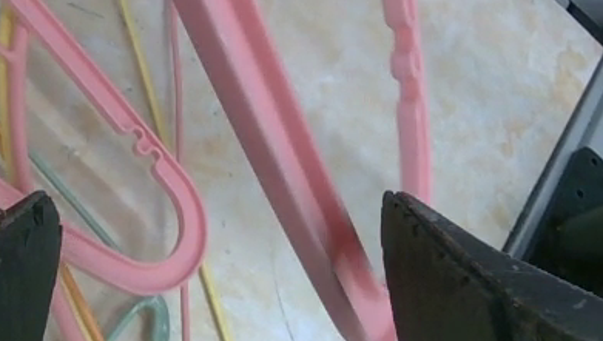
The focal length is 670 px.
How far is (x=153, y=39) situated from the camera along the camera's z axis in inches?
17.24

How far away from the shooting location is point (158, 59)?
1.427ft

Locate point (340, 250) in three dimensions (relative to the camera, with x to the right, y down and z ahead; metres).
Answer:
(0.007, 0.016, 0.136)

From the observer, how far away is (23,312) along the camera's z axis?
0.119 m

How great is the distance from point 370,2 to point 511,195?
188mm

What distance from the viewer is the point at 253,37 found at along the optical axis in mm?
111

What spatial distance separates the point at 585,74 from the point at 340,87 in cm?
27.3

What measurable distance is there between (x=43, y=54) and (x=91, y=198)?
0.096 metres

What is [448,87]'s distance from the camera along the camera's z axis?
1.821 feet

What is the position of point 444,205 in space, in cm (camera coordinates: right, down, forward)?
(10.3, 2.5, 51.1)

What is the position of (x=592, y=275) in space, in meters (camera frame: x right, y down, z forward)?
(0.203, 0.073, 0.503)

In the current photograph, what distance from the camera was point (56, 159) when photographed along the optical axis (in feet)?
1.249

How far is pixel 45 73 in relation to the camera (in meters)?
0.393

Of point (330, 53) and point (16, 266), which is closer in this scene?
point (16, 266)

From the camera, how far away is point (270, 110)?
117mm

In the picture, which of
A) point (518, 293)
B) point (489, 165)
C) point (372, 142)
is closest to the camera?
point (518, 293)

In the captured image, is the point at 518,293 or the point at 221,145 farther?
the point at 221,145

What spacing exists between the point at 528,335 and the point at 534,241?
1.545 feet

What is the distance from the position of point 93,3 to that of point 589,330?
40.5 cm

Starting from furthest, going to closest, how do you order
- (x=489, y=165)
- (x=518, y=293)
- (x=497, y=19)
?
(x=497, y=19), (x=489, y=165), (x=518, y=293)

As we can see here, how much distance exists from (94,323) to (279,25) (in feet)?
0.845

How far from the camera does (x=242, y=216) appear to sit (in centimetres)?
42.8

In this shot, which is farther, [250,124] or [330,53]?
[330,53]
